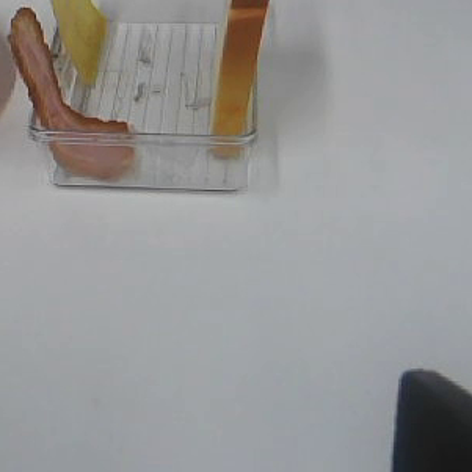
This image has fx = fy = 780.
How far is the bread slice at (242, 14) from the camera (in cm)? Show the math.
Actual span: about 2.0 cm
Edges: (227, 12), (264, 18)
Span in pixels = sqrt((264 - 227)^2 + (18 - 12)^2) = 37 px
Distance = focal length * actual span / span in pixels = 780 * 2.0 / 37 = 42.2 cm
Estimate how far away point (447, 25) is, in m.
0.573
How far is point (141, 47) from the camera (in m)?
0.573
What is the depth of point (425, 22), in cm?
57.7
